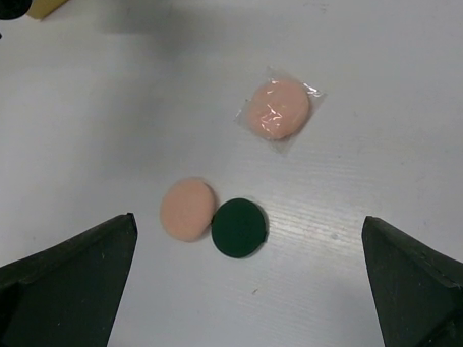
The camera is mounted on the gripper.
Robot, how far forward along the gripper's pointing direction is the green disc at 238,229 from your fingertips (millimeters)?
roughly 108 millimeters
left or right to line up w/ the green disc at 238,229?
left
